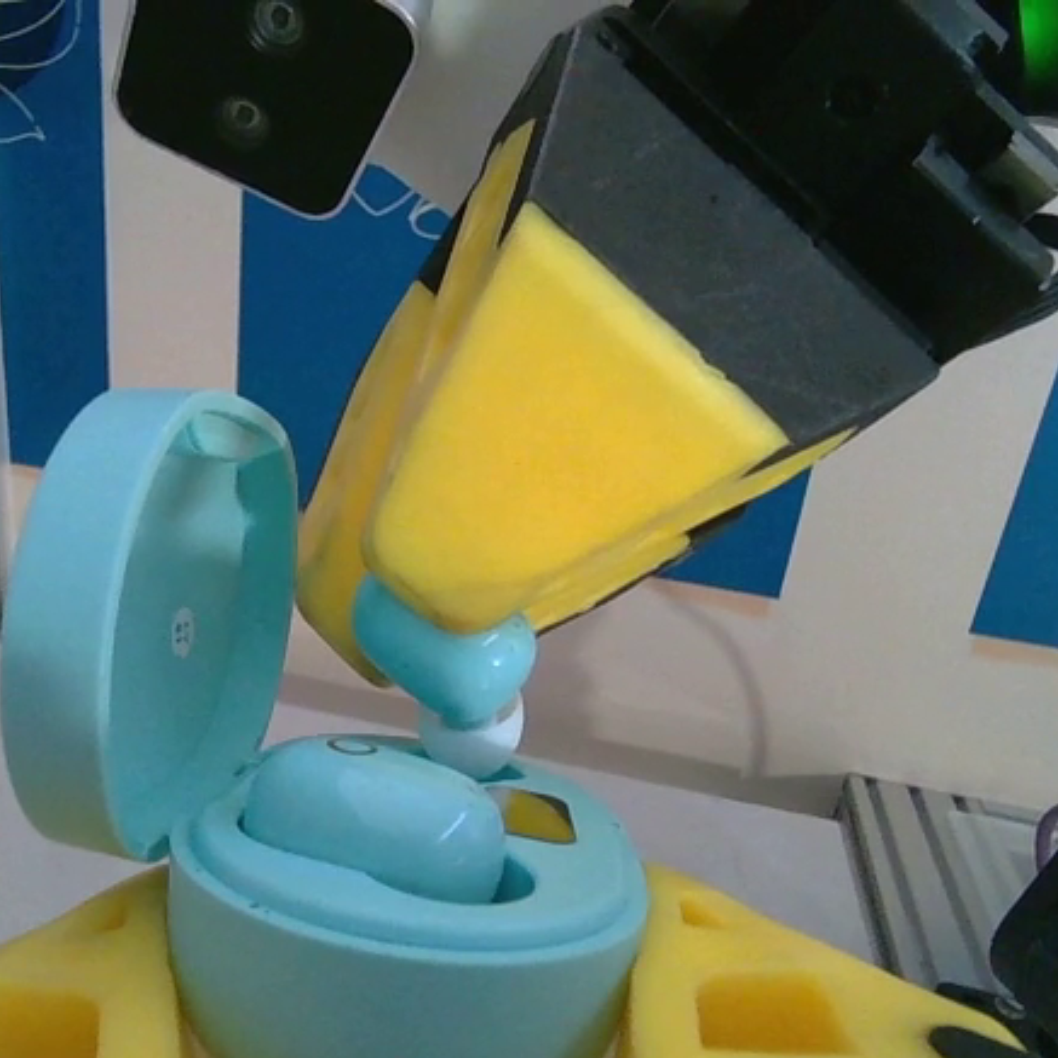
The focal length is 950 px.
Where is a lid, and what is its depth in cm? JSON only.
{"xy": [139, 635], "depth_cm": 9.5}
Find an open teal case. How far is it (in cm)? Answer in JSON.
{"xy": [400, 1018], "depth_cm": 6.7}
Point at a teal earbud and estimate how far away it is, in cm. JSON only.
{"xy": [439, 659], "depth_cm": 9.7}
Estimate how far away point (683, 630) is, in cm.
69.6
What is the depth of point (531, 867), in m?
0.080
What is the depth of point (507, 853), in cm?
8.2
